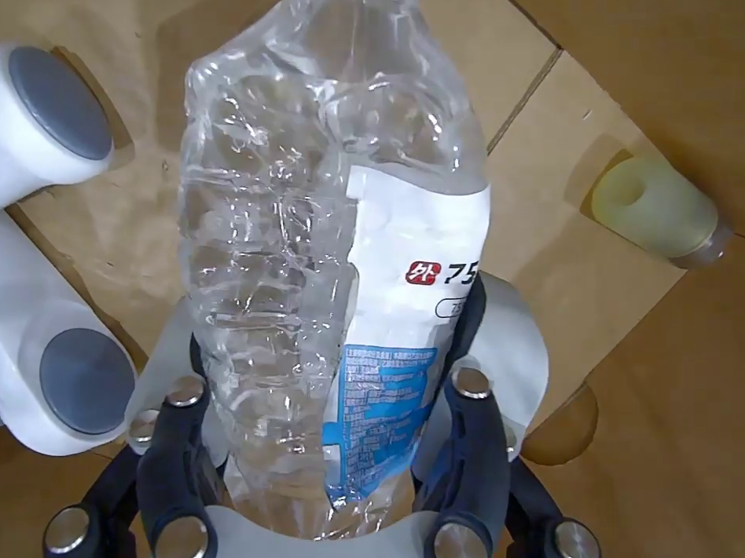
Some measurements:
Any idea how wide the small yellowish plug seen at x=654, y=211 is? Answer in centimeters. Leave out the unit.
2.6

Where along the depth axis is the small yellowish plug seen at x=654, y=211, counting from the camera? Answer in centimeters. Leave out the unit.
11.7

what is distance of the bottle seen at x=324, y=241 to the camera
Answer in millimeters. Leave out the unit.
79

